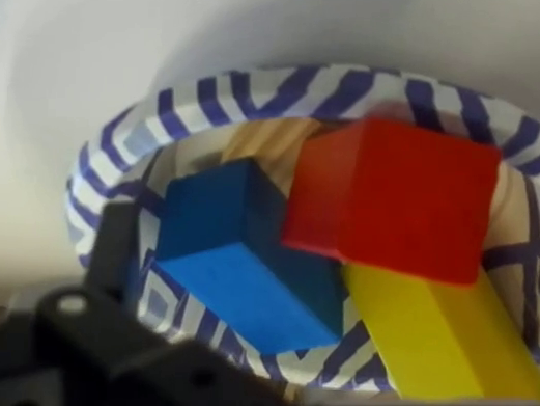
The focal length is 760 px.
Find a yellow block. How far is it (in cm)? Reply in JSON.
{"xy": [439, 341], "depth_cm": 20.3}
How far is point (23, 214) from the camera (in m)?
0.277
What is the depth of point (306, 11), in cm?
18.7
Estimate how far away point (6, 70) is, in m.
0.220
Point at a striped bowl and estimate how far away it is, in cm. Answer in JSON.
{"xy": [304, 91], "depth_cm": 14.8}
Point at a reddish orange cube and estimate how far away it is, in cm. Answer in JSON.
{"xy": [397, 199], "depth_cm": 13.7}
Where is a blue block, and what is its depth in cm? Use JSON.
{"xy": [251, 268], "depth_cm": 19.5}
